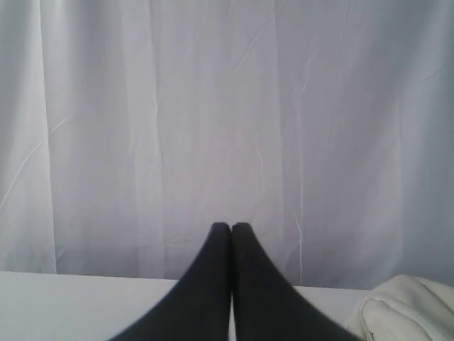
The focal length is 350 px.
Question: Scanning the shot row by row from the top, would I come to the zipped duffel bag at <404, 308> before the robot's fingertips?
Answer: No.

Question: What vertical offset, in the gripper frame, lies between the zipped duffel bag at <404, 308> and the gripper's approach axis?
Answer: 15.1 centimetres down.

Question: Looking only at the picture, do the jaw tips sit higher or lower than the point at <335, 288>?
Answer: In the picture, the jaw tips appear higher than the point at <335, 288>.

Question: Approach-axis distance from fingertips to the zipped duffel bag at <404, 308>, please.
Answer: About 13.0 centimetres, forward only.

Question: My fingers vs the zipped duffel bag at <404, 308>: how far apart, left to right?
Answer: That's 14.7 centimetres right.

